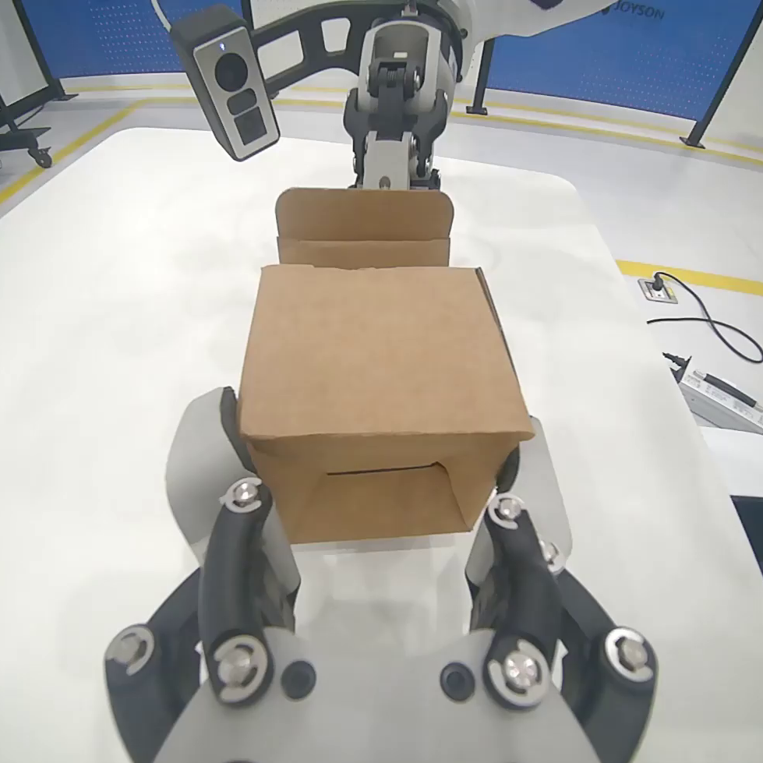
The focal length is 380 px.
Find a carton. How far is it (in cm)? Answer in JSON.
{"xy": [372, 358], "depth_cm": 10.9}
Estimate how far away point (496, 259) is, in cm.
34.4
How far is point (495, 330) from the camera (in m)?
0.12
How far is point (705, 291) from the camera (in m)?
1.37
